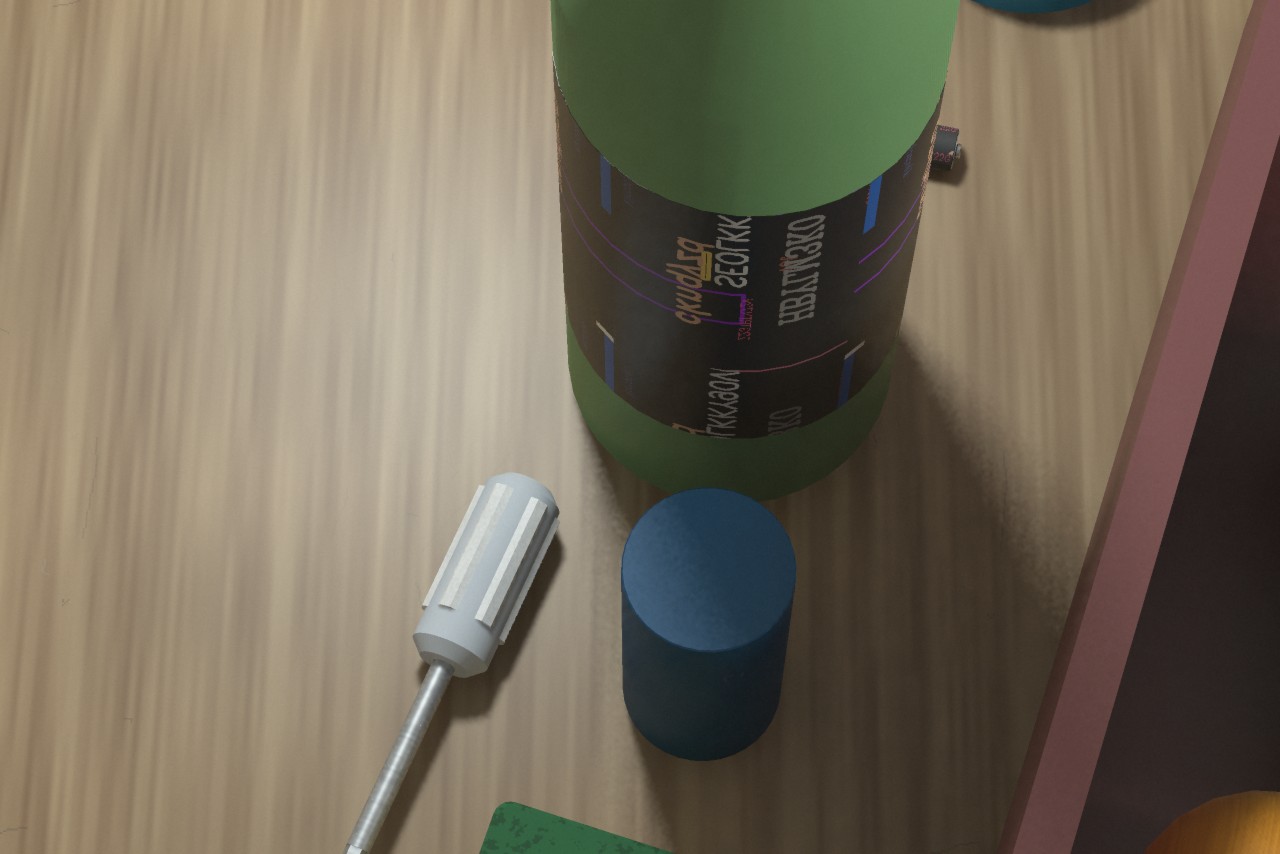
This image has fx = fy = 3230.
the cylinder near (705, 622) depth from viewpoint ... 25.6 in
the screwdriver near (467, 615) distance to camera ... 28.0 in
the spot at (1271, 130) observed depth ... 25.4 in
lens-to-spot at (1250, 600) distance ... 28.7 in
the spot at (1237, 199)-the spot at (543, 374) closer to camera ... the spot at (1237, 199)
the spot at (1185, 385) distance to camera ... 24.5 in
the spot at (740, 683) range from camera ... 26.4 in
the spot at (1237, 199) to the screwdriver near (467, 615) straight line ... 7.6 in
